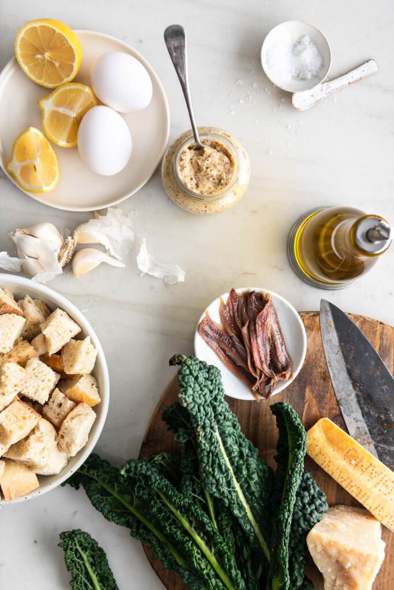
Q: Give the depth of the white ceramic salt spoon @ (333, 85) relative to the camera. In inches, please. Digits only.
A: 21.6
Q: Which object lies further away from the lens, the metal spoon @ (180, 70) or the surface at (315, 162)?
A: surface at (315, 162)
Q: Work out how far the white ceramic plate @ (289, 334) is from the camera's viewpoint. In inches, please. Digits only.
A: 20.2
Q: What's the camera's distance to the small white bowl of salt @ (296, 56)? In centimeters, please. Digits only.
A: 53.9
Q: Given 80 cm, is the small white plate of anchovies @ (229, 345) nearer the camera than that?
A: yep
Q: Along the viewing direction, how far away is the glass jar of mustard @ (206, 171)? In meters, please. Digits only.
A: 0.484
